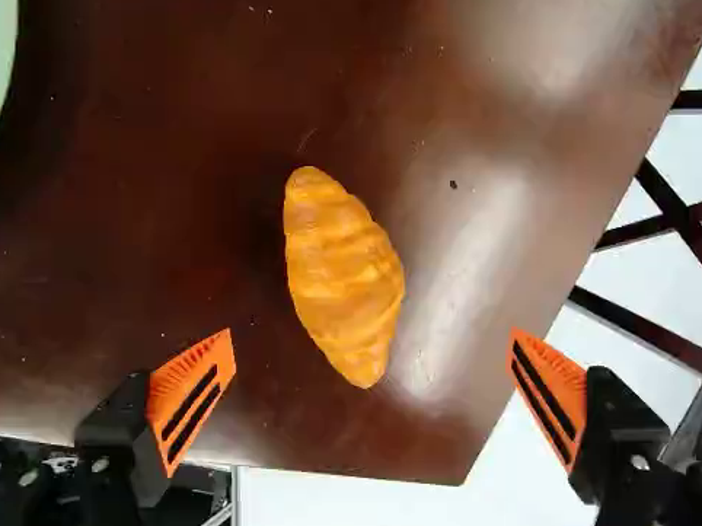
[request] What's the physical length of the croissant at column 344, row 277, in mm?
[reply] close to 126 mm
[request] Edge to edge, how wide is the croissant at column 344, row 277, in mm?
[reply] My estimate is 67 mm.
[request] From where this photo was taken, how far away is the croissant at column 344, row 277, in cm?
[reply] 18.4 cm from the camera.
